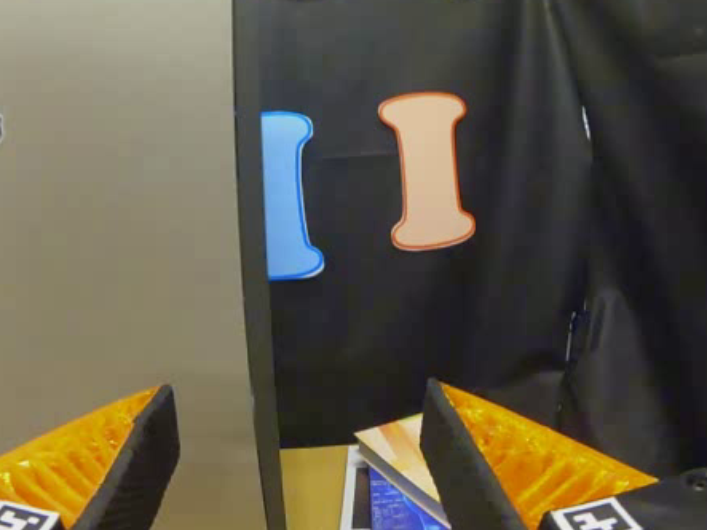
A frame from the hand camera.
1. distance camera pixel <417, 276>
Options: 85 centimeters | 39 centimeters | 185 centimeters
85 centimeters
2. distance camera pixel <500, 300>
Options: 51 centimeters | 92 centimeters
92 centimeters
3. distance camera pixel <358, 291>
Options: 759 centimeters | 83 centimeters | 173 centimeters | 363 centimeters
83 centimeters
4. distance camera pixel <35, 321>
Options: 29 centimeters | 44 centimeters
29 centimeters
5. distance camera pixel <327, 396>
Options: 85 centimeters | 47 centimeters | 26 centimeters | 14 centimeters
85 centimeters
